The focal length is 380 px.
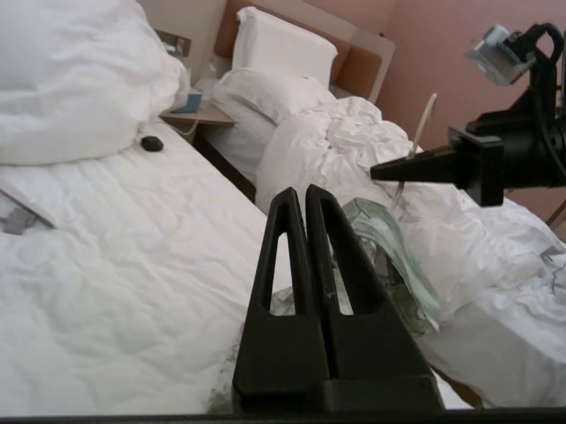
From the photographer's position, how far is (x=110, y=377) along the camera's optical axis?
18.71 inches

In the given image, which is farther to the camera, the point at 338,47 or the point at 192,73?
the point at 338,47

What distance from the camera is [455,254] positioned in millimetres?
1115

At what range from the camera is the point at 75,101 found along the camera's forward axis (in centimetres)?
79.5

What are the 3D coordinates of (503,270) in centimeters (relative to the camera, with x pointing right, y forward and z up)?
(64.9, 114.0, -17.2)

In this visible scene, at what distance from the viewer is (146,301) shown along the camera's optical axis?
0.598 m

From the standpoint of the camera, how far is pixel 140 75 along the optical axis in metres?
0.975

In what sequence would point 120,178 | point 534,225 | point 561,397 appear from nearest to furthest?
point 120,178 < point 561,397 < point 534,225

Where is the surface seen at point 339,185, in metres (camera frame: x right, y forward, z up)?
(0.198, 1.356, 0.091)

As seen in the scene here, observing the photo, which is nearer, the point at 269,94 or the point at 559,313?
the point at 559,313

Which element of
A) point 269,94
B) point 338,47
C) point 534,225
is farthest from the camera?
point 338,47

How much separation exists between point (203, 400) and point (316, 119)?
1299 millimetres

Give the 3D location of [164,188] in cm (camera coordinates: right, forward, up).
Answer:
(-28.6, 90.8, 5.7)

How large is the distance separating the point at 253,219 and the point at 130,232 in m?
0.310

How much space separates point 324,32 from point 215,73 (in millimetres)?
799

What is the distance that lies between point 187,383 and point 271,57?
1.885 meters

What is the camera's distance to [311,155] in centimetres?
143.7

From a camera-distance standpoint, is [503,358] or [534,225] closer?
[503,358]

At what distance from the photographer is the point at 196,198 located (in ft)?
3.024

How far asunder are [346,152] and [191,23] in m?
1.076

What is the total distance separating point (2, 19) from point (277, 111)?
1098 millimetres

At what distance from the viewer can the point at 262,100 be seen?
5.638 ft

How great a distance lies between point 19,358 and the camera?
44.8 cm
